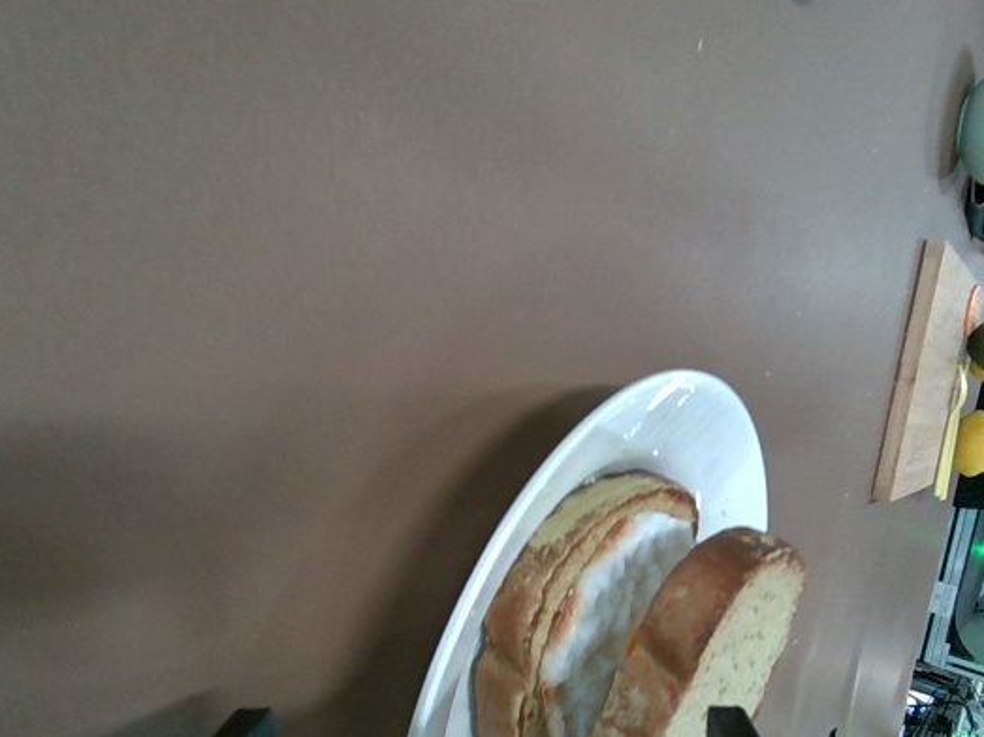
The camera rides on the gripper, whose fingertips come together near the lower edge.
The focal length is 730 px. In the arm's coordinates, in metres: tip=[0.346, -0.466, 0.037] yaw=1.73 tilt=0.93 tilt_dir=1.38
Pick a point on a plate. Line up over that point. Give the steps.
Plate: pixel (685, 414)
Where the gripper would land: (364, 648)
Gap right in the picture ≈ 0.124 m
Gap up in the picture ≈ 0.036 m
Picture right, in the arm's axes = (cos(yaw), sin(yaw)) = (cos(1.73), sin(1.73)) = (-0.159, 0.987)
Picture up, in the arm's axes = (-sin(yaw), cos(yaw)) = (-0.987, -0.159)
Move = gap right × picture right + gap up × picture up = 0.124 × (-0.159, 0.987) + 0.036 × (-0.987, -0.159) = (-0.055, 0.117) m
Target = tip + move = (0.346, -0.466) + (-0.055, 0.117) = (0.291, -0.349) m
Length of the move = √((-0.055)² + 0.117²) = 0.129 m
Lined up already (within 0.02 m)? 0.129 ≥ 0.02, so no
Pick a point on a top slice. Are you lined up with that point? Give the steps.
Top slice: pixel (723, 645)
Where the gripper would land: (364, 648)
Gap right in the picture ≈ 0.070 m
Gap up in the picture ≈ -0.010 m
Picture right, in the arm's axes = (cos(yaw), sin(yaw)) = (cos(1.73), sin(1.73)) = (-0.159, 0.987)
Picture up, in the arm's axes = (-sin(yaw), cos(yaw)) = (-0.987, -0.159)
Move = gap right × picture right + gap up × picture up = 0.070 × (-0.159, 0.987) + (-0.010) × (-0.987, -0.159) = (-0.001, 0.071) m
Target = tip + move = (0.346, -0.466) + (-0.001, 0.071) = (0.345, -0.395) m
Length of the move = √((-0.001)² + 0.071²) = 0.071 m
Lined up (within 0.02 m)? 0.071 ≥ 0.02, so no
